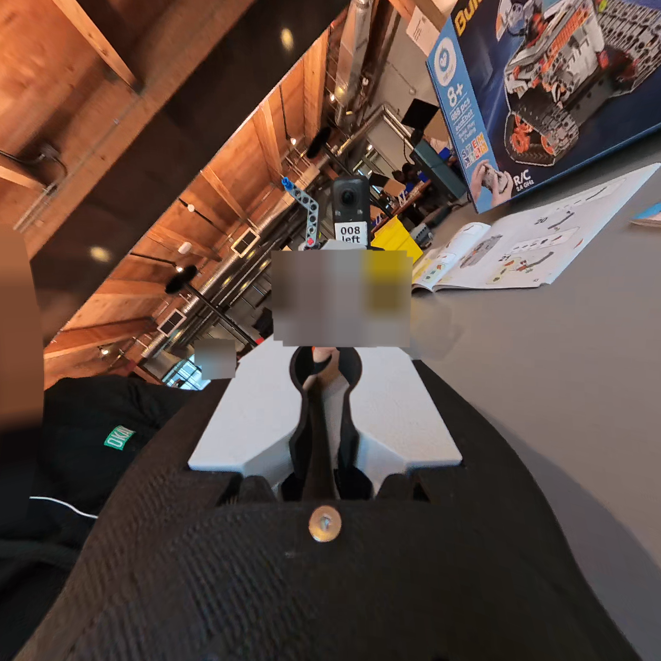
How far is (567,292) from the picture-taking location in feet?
0.615

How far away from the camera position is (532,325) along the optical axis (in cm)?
19.1

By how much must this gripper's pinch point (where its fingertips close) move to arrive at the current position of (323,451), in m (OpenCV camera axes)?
(-0.005, 0.138, 0.133)

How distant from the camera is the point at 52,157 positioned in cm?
248.4

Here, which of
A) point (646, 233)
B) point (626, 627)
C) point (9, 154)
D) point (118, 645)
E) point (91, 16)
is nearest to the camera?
point (118, 645)

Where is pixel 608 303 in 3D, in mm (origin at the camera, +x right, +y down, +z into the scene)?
(156, -15, 156)

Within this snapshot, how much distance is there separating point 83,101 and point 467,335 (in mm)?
3818

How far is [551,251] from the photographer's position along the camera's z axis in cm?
23.3

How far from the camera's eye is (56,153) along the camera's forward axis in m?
2.484

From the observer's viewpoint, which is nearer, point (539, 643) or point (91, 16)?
point (539, 643)

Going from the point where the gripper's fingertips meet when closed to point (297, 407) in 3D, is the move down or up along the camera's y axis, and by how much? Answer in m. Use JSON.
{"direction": "down", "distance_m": 0.035}

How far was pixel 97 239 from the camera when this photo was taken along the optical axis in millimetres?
2736

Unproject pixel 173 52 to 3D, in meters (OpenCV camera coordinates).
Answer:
(-1.420, -2.514, 2.505)

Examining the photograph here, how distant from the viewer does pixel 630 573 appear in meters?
0.083

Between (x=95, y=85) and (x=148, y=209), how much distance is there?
105.7 cm

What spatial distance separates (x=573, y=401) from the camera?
13.2 centimetres

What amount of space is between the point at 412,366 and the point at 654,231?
197 millimetres

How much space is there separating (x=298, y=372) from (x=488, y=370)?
0.152m

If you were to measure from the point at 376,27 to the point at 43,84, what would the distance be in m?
5.071

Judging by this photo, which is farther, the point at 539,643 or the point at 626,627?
the point at 626,627

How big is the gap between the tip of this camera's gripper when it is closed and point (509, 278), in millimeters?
195

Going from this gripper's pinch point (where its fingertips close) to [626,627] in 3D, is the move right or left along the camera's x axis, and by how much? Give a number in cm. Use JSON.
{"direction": "right", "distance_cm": 8.4}

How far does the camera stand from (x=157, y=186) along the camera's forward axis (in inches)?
106.64

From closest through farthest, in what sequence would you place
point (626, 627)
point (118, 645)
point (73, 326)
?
point (118, 645)
point (626, 627)
point (73, 326)

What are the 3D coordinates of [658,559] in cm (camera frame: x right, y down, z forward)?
(9.6, 6.7, 8.1)

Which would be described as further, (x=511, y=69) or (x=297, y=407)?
(x=511, y=69)

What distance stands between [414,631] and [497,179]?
437 mm
